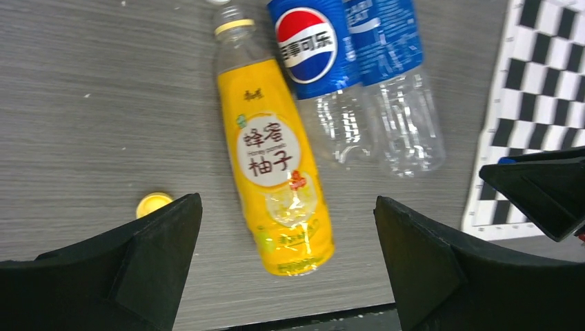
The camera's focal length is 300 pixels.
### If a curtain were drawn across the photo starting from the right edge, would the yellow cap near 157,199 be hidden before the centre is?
No

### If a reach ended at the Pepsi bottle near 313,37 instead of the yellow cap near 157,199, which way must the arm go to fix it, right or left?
Left

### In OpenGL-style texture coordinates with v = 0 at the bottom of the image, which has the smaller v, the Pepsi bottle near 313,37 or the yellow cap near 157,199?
The yellow cap

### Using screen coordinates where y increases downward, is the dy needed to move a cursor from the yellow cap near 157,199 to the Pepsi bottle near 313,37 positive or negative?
Negative

